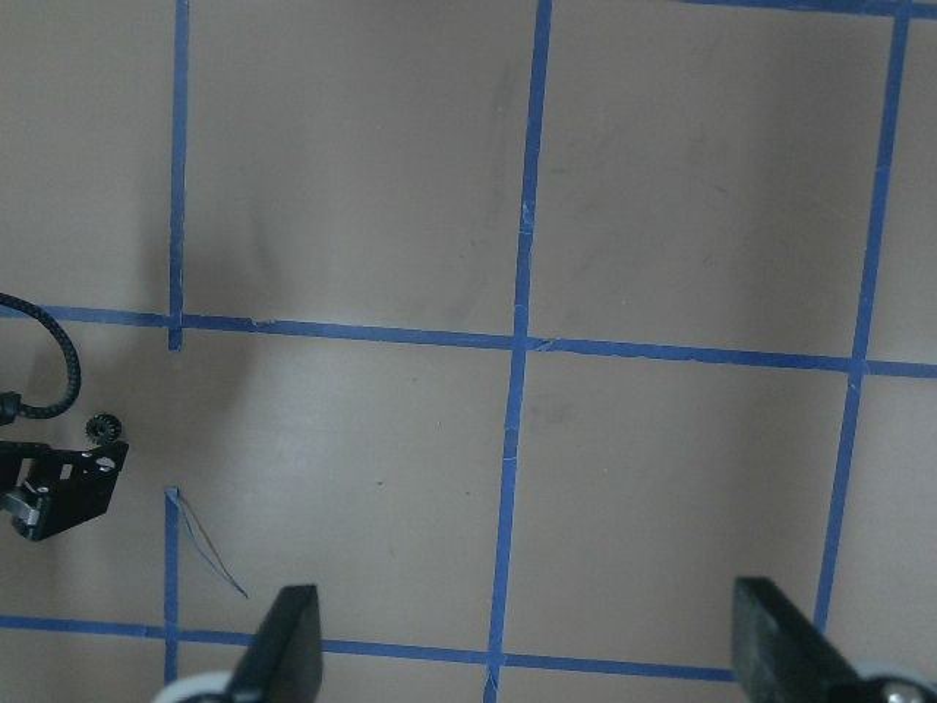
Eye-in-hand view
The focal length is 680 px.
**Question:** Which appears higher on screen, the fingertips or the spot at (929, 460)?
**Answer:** The spot at (929, 460) is higher in the photo.

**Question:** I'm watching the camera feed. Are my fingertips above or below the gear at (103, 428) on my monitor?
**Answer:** The fingertips appear below the gear at (103, 428) in the image.

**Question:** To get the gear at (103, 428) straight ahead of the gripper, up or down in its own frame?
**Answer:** In the gripper's frame, pointing straight at the gear at (103, 428) requires the gripper to move down.

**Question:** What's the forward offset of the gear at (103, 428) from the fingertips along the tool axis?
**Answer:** The approach-axis offset between the TCP and the gear at (103, 428) is 33.1 cm.

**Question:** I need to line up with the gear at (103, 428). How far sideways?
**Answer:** Laterally, the gear at (103, 428) lies away from the gripper tips by 28.0 cm left.

